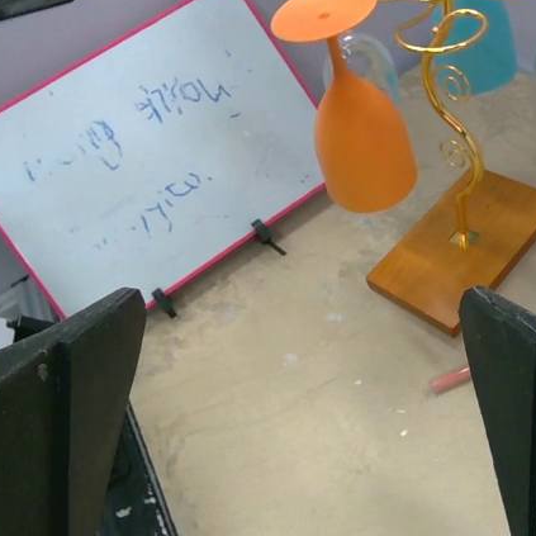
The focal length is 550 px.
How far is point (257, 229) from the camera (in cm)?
70.9
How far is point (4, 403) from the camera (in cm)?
8.1
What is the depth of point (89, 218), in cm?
66.9
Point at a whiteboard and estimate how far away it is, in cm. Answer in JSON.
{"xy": [123, 171], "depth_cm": 67.9}
